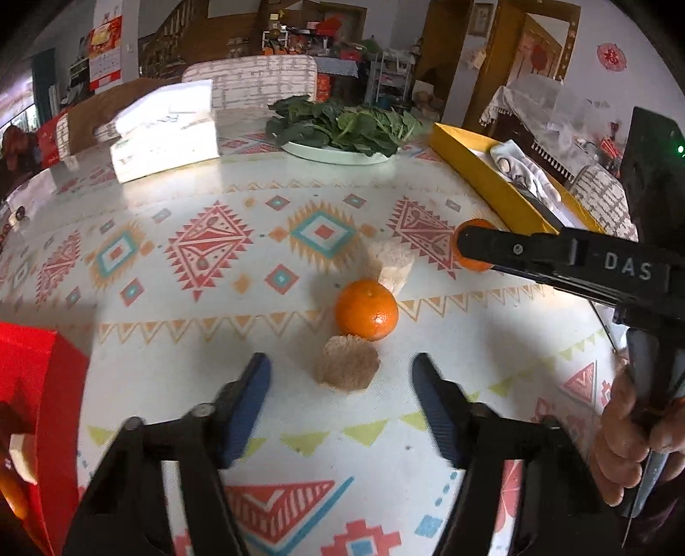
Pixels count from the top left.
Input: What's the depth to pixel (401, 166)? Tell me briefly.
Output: From the lens, pixel (401, 166) is about 305 millimetres away.
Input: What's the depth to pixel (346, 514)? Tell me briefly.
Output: From the lens, pixel (346, 514) is about 88 millimetres away.
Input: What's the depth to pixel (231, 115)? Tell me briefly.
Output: From the lens, pixel (231, 115) is about 395 millimetres away.
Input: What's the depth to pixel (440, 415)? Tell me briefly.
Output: From the lens, pixel (440, 415) is about 77 millimetres away.
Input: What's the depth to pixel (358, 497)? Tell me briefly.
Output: From the lens, pixel (358, 497) is about 94 millimetres away.
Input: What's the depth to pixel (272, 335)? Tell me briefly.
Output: From the lens, pixel (272, 335) is about 142 millimetres away.
